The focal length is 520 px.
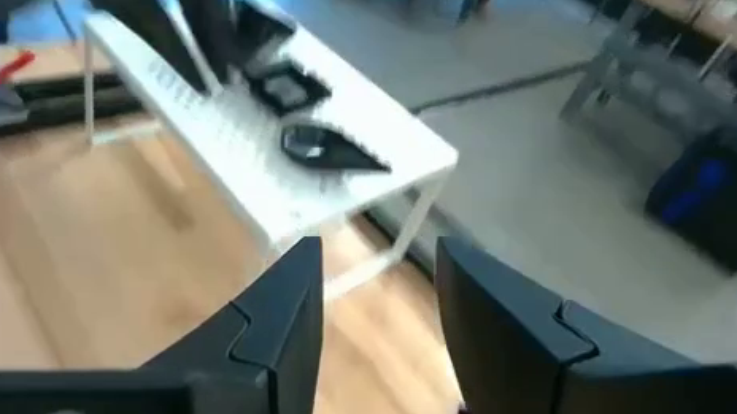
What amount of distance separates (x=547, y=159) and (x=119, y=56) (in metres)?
2.50

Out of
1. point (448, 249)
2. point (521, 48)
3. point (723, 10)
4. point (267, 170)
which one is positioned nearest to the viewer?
point (448, 249)

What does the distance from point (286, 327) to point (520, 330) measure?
0.03 metres

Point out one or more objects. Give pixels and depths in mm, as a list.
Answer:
- square plate (288, 88): 464 mm

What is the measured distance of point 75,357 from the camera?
0.40m

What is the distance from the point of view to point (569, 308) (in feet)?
0.25

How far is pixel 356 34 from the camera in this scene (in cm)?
305.7

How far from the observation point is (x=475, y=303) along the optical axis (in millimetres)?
85

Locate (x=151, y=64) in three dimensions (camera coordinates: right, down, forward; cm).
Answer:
(-19.9, -13.1, 45.6)

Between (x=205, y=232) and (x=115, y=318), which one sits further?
(x=205, y=232)

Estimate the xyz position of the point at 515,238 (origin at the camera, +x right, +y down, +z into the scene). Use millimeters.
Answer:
(590, 125, 2130)

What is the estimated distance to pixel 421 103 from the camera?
105.52 inches

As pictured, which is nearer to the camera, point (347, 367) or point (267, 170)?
point (267, 170)

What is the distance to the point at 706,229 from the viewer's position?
2.44 metres

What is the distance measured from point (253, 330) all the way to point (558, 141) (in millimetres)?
3001

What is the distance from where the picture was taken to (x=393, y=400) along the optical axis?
0.47 metres

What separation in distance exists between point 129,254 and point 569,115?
3.07m

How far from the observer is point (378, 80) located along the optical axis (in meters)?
2.72
